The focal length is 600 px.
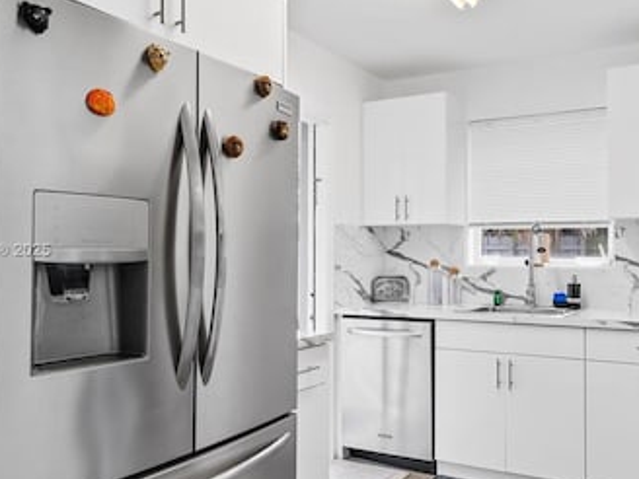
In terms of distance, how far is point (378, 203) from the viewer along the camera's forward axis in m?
3.96

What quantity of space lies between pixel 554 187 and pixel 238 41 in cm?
233

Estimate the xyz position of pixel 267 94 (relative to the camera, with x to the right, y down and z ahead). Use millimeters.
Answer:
(-146, -446, 1919)

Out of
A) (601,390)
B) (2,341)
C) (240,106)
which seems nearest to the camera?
(2,341)

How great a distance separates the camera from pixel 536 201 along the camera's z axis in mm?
3654

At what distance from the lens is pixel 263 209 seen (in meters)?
1.91

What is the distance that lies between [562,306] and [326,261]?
1458 mm

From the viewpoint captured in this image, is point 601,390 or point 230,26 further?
point 601,390

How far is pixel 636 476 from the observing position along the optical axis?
8.73 feet

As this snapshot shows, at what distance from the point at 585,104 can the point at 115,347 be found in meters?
3.02

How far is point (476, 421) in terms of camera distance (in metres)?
3.17

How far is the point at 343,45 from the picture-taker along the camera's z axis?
3632mm

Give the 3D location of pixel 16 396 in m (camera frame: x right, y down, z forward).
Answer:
(-0.59, 0.32, 1.33)

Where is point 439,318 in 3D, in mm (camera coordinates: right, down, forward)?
(683, 445, 3324)

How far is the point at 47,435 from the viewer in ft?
4.49

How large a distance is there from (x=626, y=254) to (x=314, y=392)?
2.09 metres

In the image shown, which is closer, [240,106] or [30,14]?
[30,14]

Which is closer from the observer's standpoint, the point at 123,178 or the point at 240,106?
the point at 123,178

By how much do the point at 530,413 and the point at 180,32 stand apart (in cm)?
241

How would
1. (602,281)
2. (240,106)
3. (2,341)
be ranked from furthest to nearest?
1. (602,281)
2. (240,106)
3. (2,341)

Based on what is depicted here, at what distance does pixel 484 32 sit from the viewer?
128 inches

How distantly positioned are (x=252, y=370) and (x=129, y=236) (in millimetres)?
566

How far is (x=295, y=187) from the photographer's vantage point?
2.05 m
